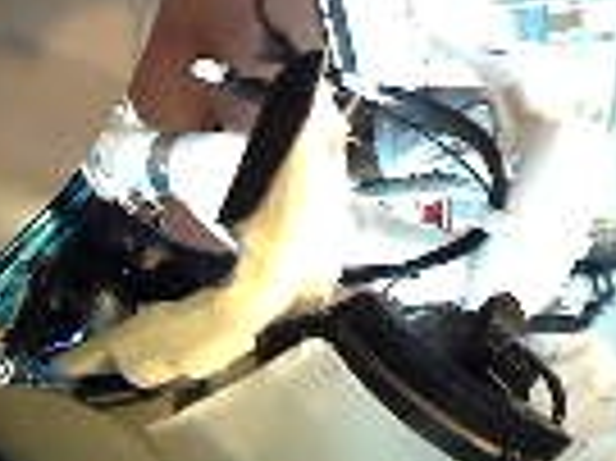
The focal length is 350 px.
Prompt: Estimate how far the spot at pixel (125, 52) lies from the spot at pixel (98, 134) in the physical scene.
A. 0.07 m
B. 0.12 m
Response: B

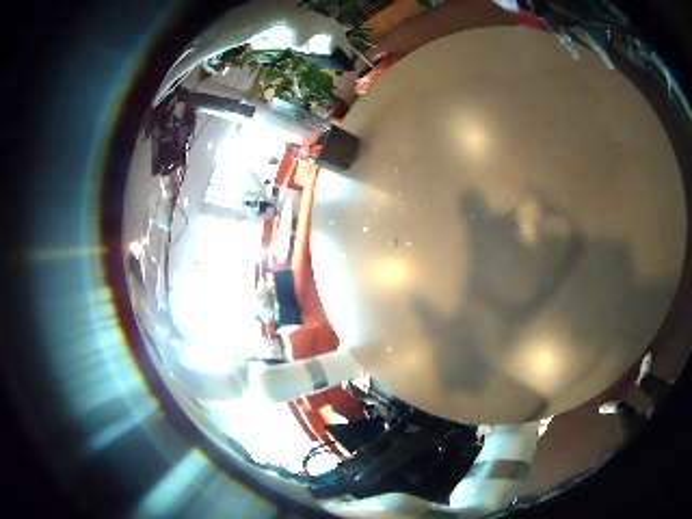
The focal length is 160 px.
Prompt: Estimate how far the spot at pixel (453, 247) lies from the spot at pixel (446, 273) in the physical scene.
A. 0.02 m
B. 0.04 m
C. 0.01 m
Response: B

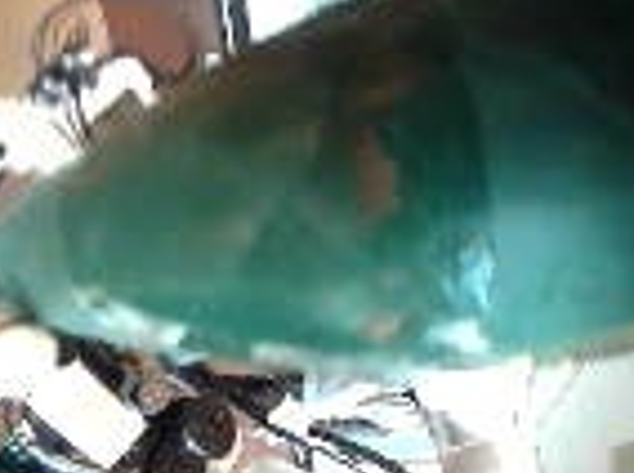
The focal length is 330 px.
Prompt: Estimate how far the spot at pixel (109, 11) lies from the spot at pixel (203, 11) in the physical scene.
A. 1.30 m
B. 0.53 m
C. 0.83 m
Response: A

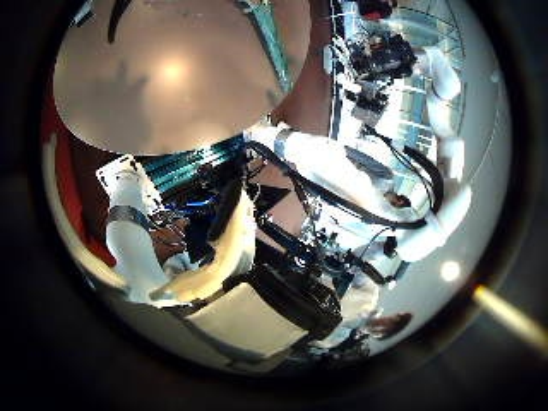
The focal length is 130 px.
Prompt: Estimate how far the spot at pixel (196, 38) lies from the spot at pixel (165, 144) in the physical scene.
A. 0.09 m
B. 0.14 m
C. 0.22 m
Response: C

